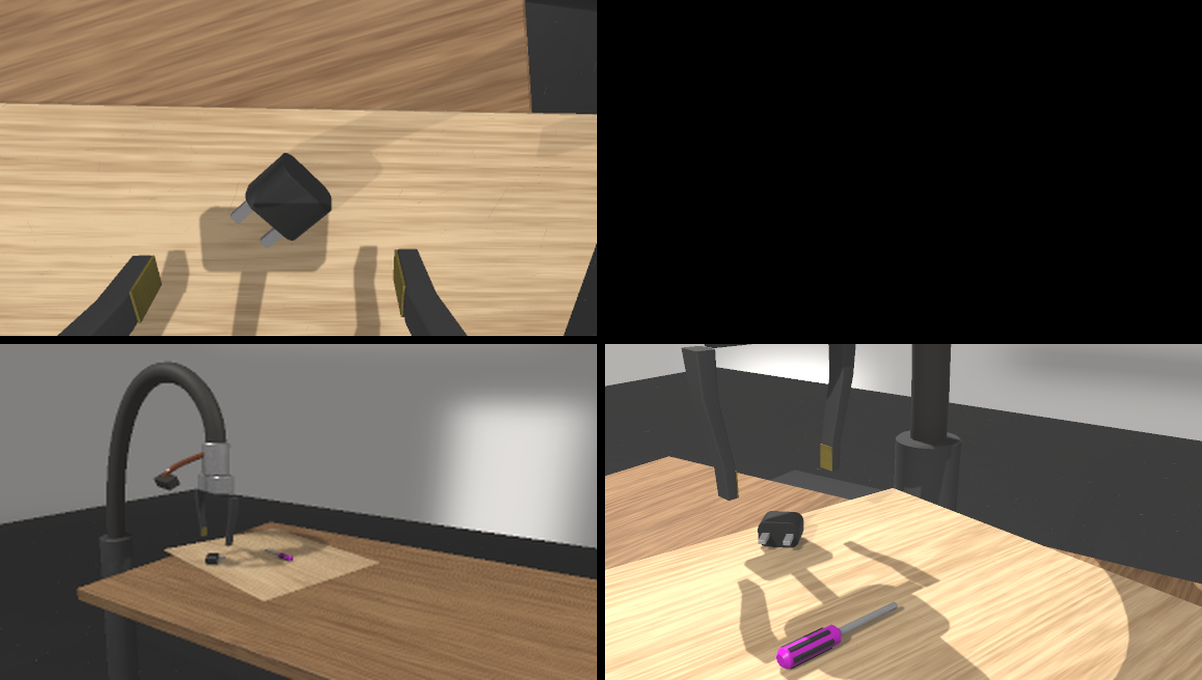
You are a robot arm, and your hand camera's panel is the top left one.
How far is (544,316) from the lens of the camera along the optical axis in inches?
10.45

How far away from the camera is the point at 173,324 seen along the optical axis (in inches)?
11.14

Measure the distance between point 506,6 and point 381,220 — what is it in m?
0.127

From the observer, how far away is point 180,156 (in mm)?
232

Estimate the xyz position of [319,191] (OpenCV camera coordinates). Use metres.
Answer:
(0.011, 0.012, 0.222)

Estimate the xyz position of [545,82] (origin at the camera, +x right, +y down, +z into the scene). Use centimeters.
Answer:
(65.4, -22.7, 106.4)

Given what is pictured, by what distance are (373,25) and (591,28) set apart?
1.101 m

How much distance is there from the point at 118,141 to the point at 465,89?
0.183m

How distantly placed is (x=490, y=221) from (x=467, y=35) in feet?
0.354

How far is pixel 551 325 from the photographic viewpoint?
26.8cm

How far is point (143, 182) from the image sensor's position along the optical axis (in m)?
0.240

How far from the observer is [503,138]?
0.711ft

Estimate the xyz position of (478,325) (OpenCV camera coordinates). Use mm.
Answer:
(121, 106, 271)

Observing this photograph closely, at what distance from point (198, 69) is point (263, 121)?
4.0 centimetres

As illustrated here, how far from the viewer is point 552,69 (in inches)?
41.35

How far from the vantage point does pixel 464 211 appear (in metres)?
0.236

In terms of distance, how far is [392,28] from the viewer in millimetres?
200
